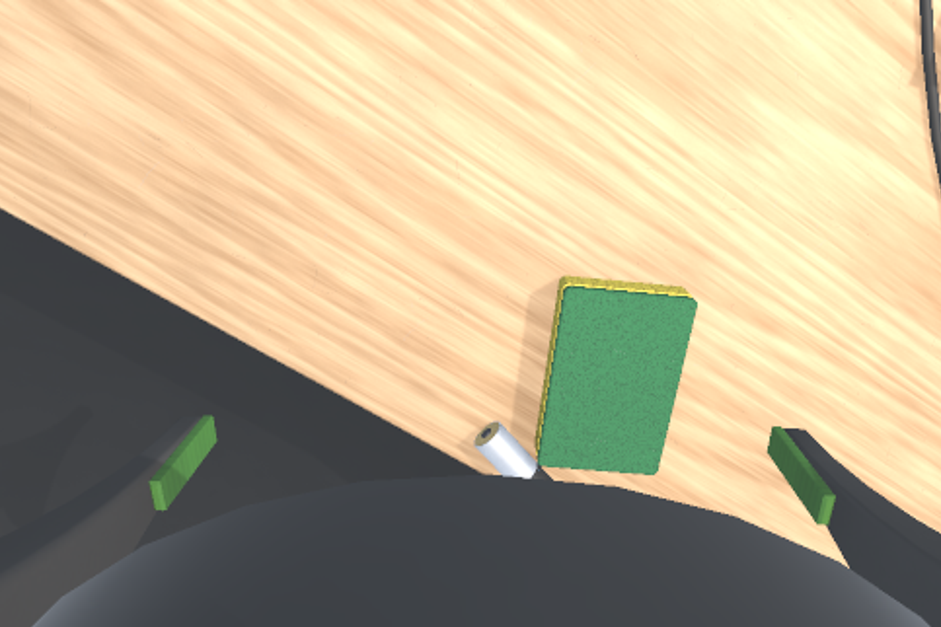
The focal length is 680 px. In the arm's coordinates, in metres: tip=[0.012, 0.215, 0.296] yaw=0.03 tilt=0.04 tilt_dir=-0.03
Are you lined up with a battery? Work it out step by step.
Battery: pixel (507, 452)
Where the gripper would land: (477, 189)
Offset right in the image ~ 0.019 m
Offset up in the image ~ -0.151 m
Image right, in the arm's axes = (cos(yaw), sin(yaw)) = (cos(0.03), sin(0.03)) = (1.000, 0.030)
Image up, in the arm's axes = (-sin(yaw), cos(yaw)) = (-0.030, 1.000)
Move = offset right * image right + offset up * image up = 0.019 * (1.000, 0.030) + (-0.151) * (-0.030, 1.000) = (0.024, -0.150) m
New position = tip + move = (0.012, 0.215) + (0.024, -0.150) = (0.036, 0.065) m
Length of the move = sqrt(0.024**2 + (-0.150)**2) = 0.152 m
Lined up (within 0.02 m)? 0.152 >= 0.02, so no
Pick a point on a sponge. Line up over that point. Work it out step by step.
Sponge: pixel (612, 374)
Where the gripper would land: (477, 189)
Offset right in the image ~ 0.076 m
Offset up in the image ~ -0.097 m
Image right, in the arm's axes = (cos(yaw), sin(yaw)) = (cos(0.03), sin(0.03)) = (1.000, 0.030)
Image up, in the arm's axes = (-sin(yaw), cos(yaw)) = (-0.030, 1.000)
Move = offset right * image right + offset up * image up = 0.076 * (1.000, 0.030) + (-0.097) * (-0.030, 1.000) = (0.079, -0.095) m
New position = tip + move = (0.012, 0.215) + (0.079, -0.095) = (0.091, 0.120) m
Length of the move = sqrt(0.079**2 + (-0.095)**2) = 0.124 m
Lined up already (within 0.02 m)? 0.124 >= 0.02, so no
